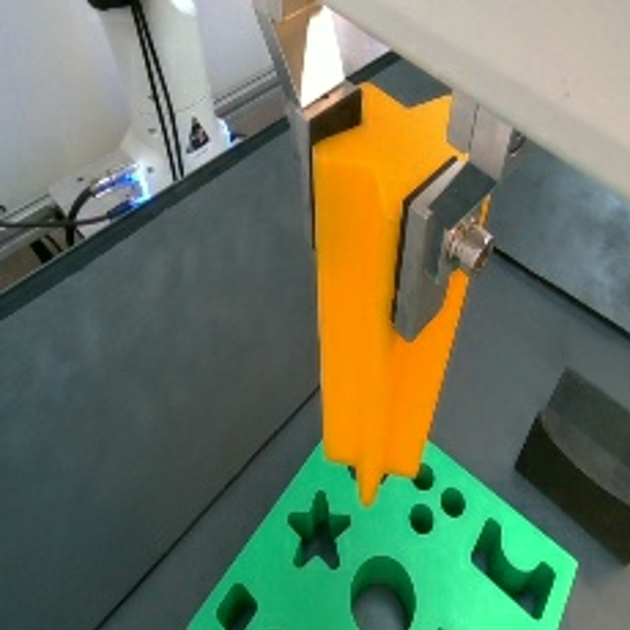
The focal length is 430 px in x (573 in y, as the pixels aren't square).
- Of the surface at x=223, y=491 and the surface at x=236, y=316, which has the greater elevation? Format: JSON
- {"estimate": "surface at x=236, y=316"}
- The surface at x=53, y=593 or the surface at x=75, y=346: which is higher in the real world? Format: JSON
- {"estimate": "surface at x=75, y=346"}
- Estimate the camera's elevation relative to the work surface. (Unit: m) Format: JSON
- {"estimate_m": 0.405}
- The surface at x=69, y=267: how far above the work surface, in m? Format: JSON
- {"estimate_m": 0.158}
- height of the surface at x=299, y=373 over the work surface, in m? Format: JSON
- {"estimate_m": 0.026}
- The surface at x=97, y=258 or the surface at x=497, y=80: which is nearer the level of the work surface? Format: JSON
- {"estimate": "surface at x=97, y=258"}
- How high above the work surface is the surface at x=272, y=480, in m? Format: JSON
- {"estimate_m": 0.000}
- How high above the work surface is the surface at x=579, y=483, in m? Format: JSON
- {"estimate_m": 0.042}
